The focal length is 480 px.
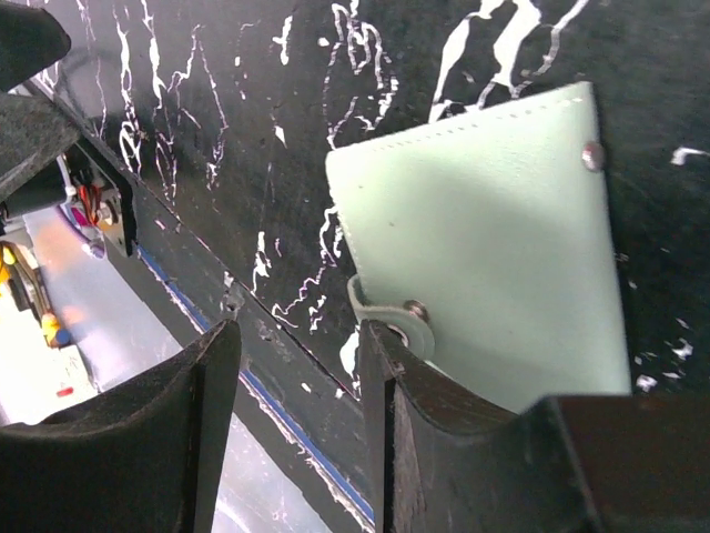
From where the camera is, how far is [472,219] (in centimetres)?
12.6

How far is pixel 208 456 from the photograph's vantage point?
0.102m

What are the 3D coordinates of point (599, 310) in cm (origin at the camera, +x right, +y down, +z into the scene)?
(5.8, 1.0, 11.8)

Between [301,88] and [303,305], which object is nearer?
[301,88]

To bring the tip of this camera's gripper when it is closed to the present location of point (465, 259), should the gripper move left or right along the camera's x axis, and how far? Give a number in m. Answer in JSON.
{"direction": "right", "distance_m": 0.048}

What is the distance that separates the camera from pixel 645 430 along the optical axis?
0.034 metres

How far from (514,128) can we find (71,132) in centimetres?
11.6

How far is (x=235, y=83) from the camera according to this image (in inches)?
7.74

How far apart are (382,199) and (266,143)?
7.7 cm

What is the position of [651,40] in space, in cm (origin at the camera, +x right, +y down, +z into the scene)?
(5.9, -4.5, 10.0)

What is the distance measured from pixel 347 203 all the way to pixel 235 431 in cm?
26.1

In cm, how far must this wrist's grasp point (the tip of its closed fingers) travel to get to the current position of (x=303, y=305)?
7.7

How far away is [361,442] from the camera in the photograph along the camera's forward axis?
9.41 inches

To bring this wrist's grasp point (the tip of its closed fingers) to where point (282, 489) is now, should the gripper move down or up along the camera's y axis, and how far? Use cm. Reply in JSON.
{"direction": "down", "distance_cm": 13.7}

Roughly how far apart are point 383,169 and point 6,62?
0.135 meters

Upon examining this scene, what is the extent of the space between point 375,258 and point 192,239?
172 mm

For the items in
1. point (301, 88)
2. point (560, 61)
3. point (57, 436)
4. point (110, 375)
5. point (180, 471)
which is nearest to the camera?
point (57, 436)

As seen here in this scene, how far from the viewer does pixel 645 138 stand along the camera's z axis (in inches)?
4.21

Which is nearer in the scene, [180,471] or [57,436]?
[57,436]

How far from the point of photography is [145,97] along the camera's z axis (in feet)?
0.834

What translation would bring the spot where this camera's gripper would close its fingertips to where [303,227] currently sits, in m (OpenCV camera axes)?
(-0.004, -0.036, 0.053)

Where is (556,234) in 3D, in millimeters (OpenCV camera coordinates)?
(47, -7, 116)

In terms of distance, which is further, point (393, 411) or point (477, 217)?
point (477, 217)

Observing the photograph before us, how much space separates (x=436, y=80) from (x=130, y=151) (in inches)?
9.12

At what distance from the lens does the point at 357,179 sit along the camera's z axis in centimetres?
14.6

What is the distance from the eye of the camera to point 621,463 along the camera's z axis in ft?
0.105

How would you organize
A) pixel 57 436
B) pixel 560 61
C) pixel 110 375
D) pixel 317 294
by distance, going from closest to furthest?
pixel 57 436
pixel 560 61
pixel 317 294
pixel 110 375
